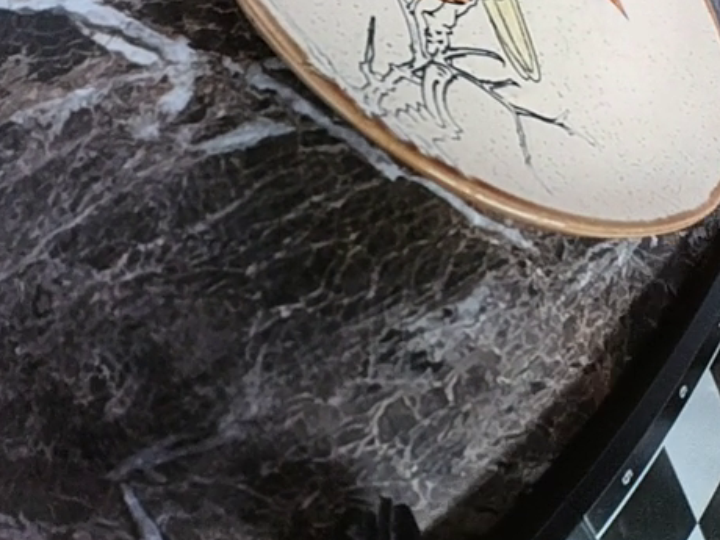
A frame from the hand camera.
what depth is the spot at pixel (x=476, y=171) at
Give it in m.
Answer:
approximately 0.097 metres
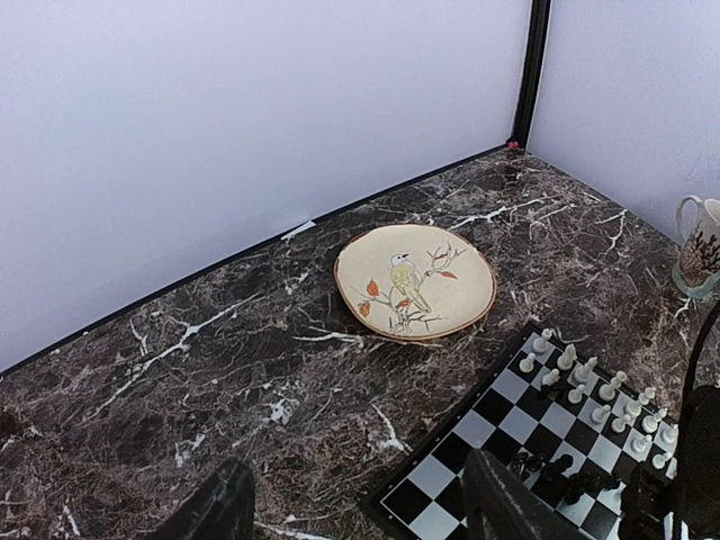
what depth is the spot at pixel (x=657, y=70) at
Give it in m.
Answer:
approximately 0.489 metres
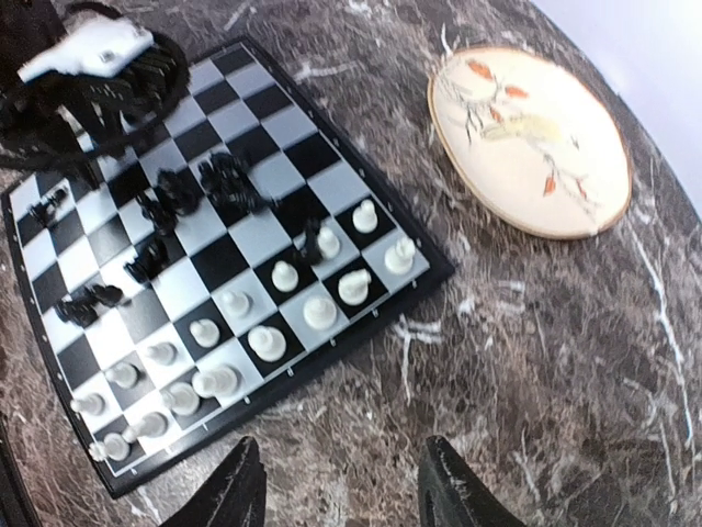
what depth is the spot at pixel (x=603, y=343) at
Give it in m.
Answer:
approximately 0.247 metres
